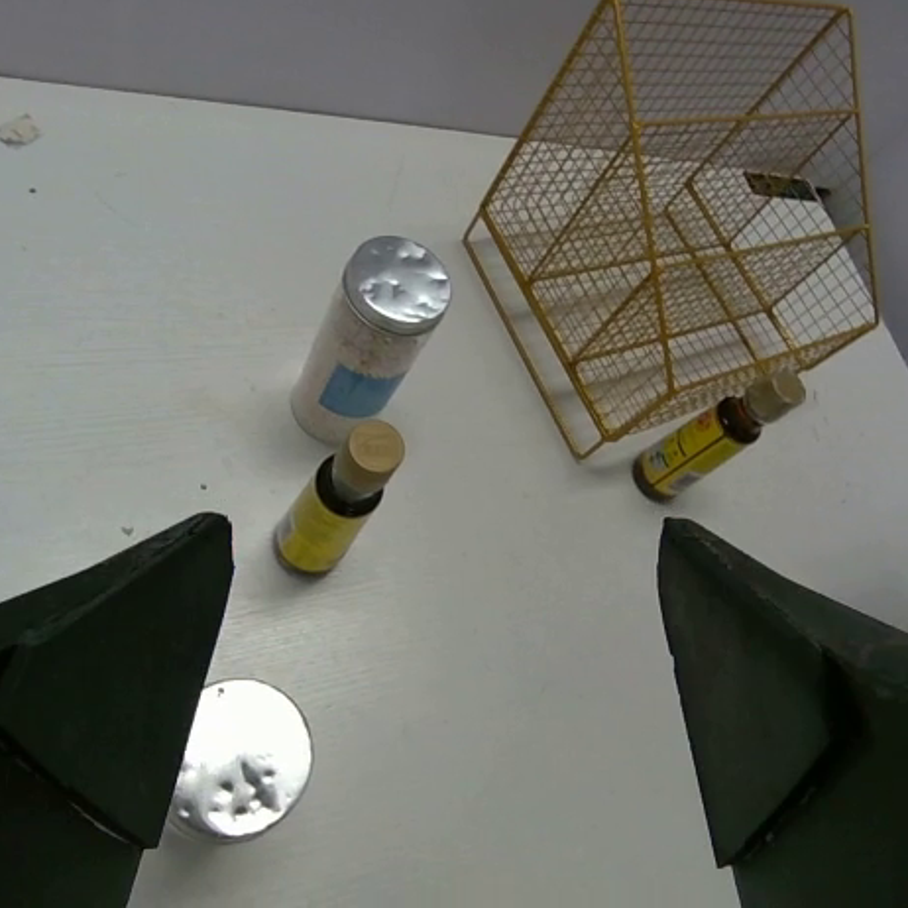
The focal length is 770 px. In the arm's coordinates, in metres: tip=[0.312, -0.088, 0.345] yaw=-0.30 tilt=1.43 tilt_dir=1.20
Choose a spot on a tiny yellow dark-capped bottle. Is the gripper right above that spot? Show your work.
Tiny yellow dark-capped bottle: at (722, 431)
Going straight down, the gripper lands at: (264, 708)
Gap right in the picture ≈ 0.287 m
Gap up in the picture ≈ 0.212 m
Picture right, in the arm's axes = (cos(yaw), sin(yaw)) = (cos(-0.30), sin(-0.30)) = (0.955, -0.296)
Picture up, in the arm's axes = (-sin(yaw), cos(yaw)) = (0.296, 0.955)
Move = gap right × picture right + gap up × picture up = 0.287 × (0.955, -0.296) + 0.212 × (0.296, 0.955) = (0.337, 0.118) m
Goal = tip + move = (0.312, -0.088) + (0.337, 0.118) = (0.649, 0.030) m
Distance to move = √(0.337² + 0.118²) = 0.357 m
Lined up (within 0.02 m)? 0.357 ≥ 0.02, so no
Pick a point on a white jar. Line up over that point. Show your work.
White jar: at (390, 303)
Going straight down, the gripper lands at: (264, 708)
Gap right in the picture ≈ 0.035 m
Gap up in the picture ≈ 0.205 m
Picture right, in the arm's axes = (cos(yaw), sin(yaw)) = (cos(-0.30), sin(-0.30)) = (0.955, -0.296)
Picture up, in the arm's axes = (-sin(yaw), cos(yaw)) = (0.296, 0.955)
Move = gap right × picture right + gap up × picture up = 0.035 × (0.955, -0.296) + 0.205 × (0.296, 0.955) = (0.094, 0.185) m
Goal = tip + move = (0.312, -0.088) + (0.094, 0.185) = (0.406, 0.097) m
Distance to move = √(0.094² + 0.185²) = 0.208 m
Lined up before moving (within 0.02 m)? 0.208 ≥ 0.02, so no
